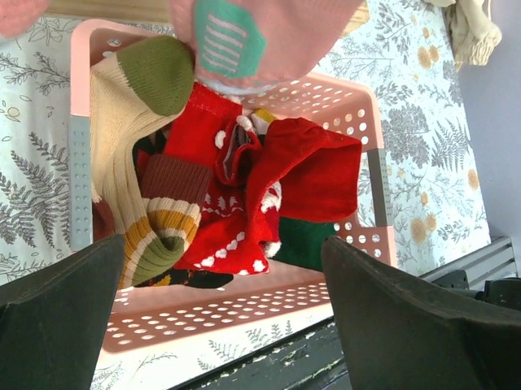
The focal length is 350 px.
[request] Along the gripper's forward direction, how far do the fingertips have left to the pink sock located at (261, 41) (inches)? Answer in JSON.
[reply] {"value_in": 4.3}
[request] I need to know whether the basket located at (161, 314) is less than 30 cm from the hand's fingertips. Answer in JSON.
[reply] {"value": true}
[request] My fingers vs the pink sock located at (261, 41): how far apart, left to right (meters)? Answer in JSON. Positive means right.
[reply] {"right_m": 0.020}
